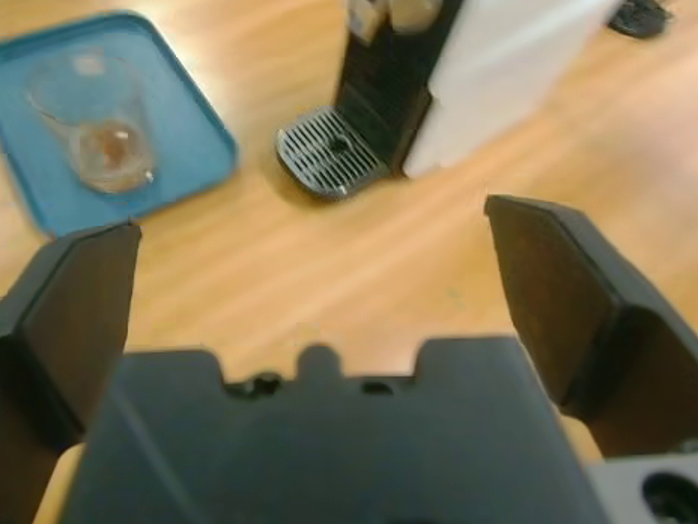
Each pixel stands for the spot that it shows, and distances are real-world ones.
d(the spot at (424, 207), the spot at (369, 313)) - 118 millimetres
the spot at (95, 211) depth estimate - 334 millimetres
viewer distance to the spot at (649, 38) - 593 millimetres
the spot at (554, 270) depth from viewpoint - 93 millimetres
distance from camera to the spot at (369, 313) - 345 millimetres
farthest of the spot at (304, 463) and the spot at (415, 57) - The spot at (415, 57)
